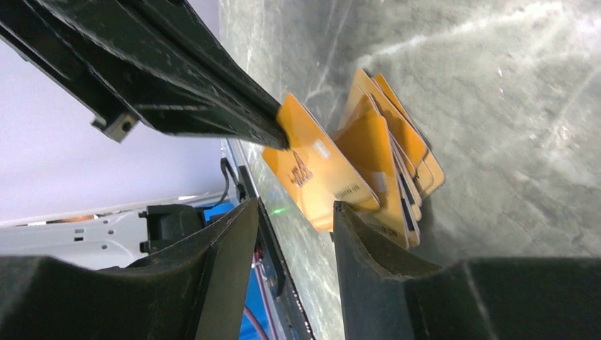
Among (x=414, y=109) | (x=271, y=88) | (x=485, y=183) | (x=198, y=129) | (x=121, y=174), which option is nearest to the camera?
(x=485, y=183)

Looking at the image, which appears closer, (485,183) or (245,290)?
(485,183)

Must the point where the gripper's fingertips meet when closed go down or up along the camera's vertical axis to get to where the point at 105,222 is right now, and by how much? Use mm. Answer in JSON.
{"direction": "down", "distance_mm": 44}

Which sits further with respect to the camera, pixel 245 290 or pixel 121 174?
pixel 121 174

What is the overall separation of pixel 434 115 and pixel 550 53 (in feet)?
0.128

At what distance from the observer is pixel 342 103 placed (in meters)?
0.164

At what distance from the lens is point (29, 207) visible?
612 mm

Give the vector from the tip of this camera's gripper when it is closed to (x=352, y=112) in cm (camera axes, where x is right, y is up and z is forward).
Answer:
(2.8, 4.6, 0.1)

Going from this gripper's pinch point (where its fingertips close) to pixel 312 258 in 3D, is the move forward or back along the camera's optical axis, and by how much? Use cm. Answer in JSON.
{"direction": "forward", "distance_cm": 11.1}

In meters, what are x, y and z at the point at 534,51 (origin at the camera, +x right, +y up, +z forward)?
(0.055, 0.028, 0.074)

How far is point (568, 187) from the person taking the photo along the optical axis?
0.072m

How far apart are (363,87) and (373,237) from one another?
0.244 ft

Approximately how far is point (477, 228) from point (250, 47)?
0.961 feet

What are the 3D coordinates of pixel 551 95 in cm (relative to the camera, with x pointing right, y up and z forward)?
(5.8, 1.7, 7.2)

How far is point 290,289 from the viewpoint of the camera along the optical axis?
0.353m

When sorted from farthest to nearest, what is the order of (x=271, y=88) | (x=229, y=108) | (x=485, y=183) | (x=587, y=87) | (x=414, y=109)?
1. (x=271, y=88)
2. (x=229, y=108)
3. (x=414, y=109)
4. (x=485, y=183)
5. (x=587, y=87)

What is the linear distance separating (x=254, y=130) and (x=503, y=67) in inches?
4.19

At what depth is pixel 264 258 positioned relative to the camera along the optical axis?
0.418m

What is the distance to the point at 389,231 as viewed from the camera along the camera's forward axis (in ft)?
0.423

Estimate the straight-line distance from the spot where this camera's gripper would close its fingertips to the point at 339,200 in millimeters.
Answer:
23

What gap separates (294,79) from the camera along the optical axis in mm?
224

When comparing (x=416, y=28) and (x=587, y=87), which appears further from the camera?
(x=416, y=28)

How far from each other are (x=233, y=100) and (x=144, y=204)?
68.9cm

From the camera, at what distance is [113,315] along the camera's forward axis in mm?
44

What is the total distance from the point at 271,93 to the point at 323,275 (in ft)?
0.543

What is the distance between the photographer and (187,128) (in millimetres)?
173

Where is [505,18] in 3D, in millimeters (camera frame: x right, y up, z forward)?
(51, 39, 78)
